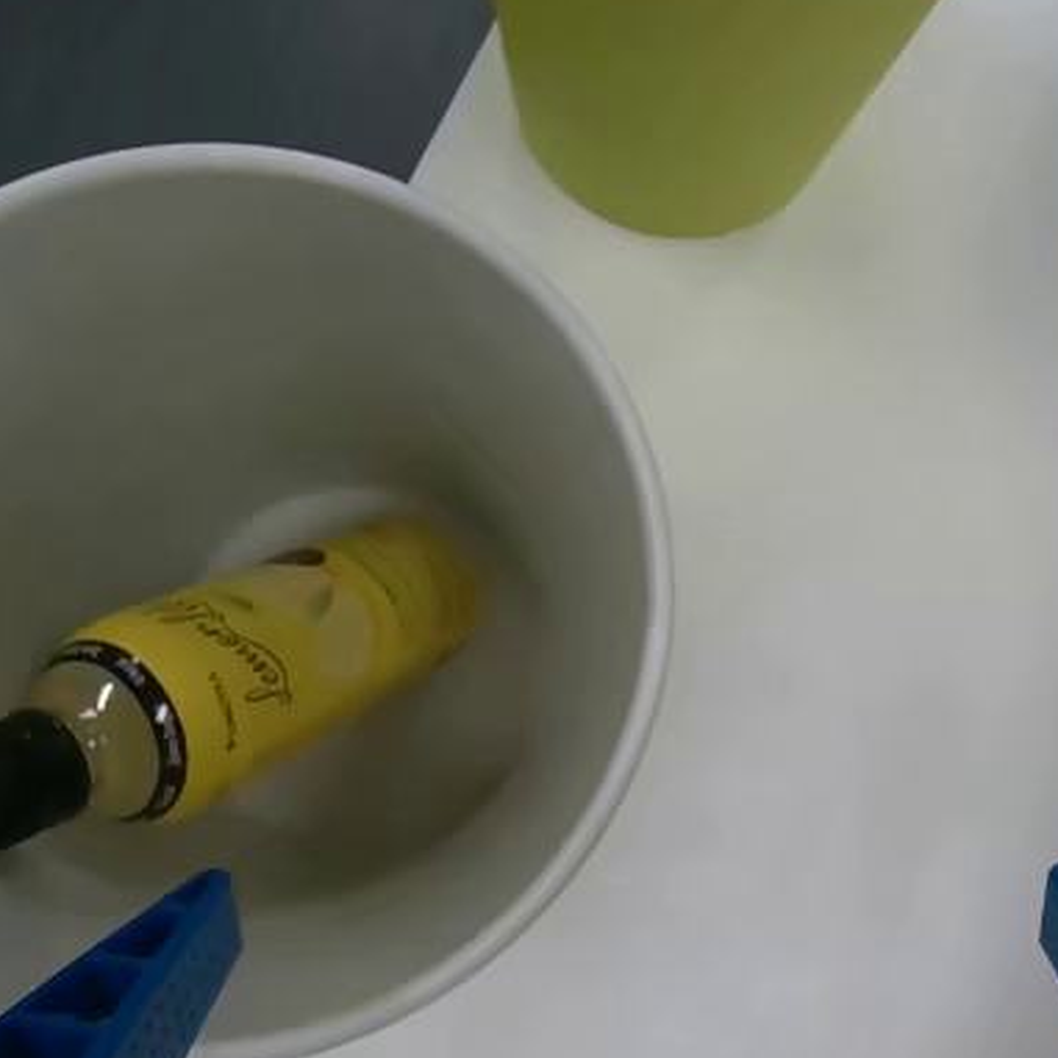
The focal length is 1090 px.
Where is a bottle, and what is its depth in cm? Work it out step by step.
Location: (242, 670)
Opposite edges: (189, 588), (253, 772)
Apparent size = √((253 − 189)² + (772 − 588)²) = 195 px
Real size ≈ 5.9 cm
Depth = focal length × real size ÷ apparent size = 1090 × 5.9 ÷ 195 = 33.0 cm
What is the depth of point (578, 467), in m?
0.30
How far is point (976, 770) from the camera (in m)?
0.49
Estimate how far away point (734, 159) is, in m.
0.43
